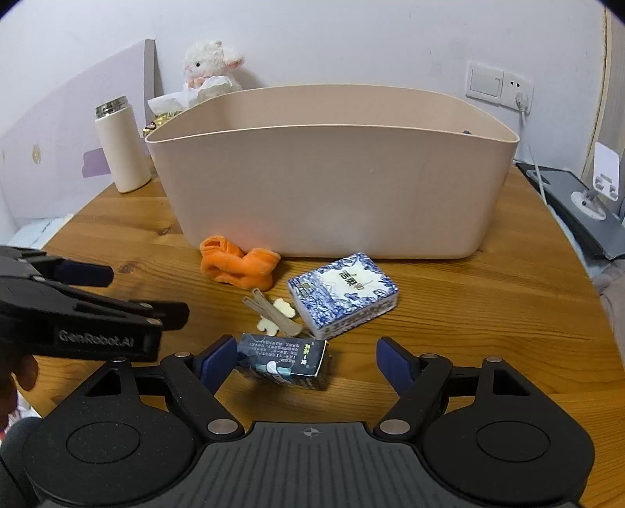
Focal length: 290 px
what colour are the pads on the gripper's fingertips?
dark blue
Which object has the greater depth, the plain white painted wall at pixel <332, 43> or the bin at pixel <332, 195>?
The plain white painted wall, I'd say.
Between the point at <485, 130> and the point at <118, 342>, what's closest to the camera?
It looks like the point at <118, 342> is nearer.
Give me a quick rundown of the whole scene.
A wooden table against a pale wall holds a big open plastic tub, with a few small items in front of it, including a patterned box, a dark box and an orange fuzzy band. Behind and beside the tub are a bottle, a plush toy and a white stand. Black gripper parts with blue pads fill the bottom of the frame, and another gripper comes in from the left.
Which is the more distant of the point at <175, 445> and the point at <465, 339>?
That would be the point at <465, 339>.
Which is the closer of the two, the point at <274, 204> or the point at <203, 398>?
The point at <203, 398> is closer to the camera.
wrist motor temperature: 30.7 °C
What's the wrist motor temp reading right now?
The wrist motor temperature reads 30.7 °C.
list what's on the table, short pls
plastic tub, bottle, plush toy, orange fuzzy band, two small boxes, hair-clip-like piece, white stand
